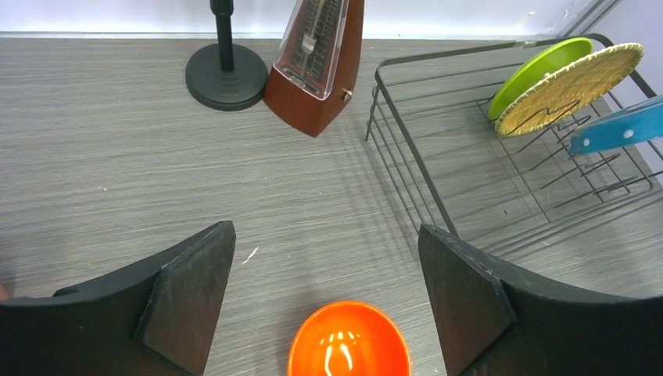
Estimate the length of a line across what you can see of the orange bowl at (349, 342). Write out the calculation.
Real size ~ 10.1 cm
Edge pixels: (294, 338), (403, 338)
Size in the image = 403 - 294 = 109 px
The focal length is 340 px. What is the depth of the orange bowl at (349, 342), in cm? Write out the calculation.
Depth = focal length * real size / size in the image = 340 * 10.1 / 109 = 31.5 cm
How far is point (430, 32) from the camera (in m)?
0.606
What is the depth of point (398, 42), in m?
0.574
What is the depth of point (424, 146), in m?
0.486
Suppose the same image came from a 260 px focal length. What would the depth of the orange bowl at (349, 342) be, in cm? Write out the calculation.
Depth = focal length * real size / size in the image = 260 * 10.1 / 109 = 24.1 cm
